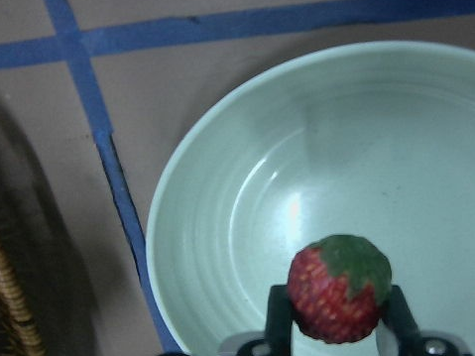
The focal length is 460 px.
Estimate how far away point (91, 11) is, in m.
0.174
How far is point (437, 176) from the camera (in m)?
0.190
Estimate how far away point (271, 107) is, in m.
0.169
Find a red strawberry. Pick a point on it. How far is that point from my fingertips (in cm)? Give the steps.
Where the fingertips would meet: at (337, 310), depth ~ 15.9 cm
Red strawberry: at (338, 284), depth ~ 13.4 cm
Ahead = object depth - fingertip depth = 13.4 - 15.9 = -2.5 cm
Right of the fingertips ~ -0.1 cm
Down from the fingertips ~ -1.4 cm
Straight-line distance = sqrt(ahead**2 + right**2 + down**2) = sqrt((-2.5)**2 + (-0.1)**2 + (-1.4)**2) = 2.9 cm
